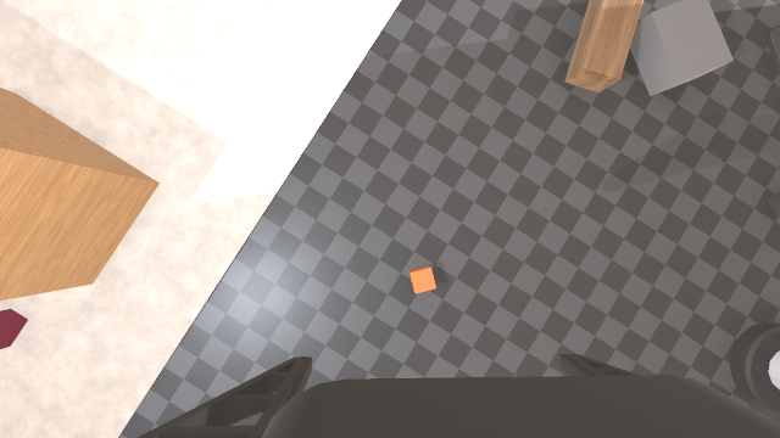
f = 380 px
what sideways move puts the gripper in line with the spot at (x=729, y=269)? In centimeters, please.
It's 35.6 centimeters to the right.
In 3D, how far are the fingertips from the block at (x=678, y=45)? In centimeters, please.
Roughly 42.0 centimeters.
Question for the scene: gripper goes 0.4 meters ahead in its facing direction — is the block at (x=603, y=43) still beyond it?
No.
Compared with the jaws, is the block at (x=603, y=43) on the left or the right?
Should be right.
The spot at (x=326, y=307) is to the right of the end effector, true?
No.
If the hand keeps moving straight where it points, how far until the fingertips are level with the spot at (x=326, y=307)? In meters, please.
Around 0.259 meters to go.
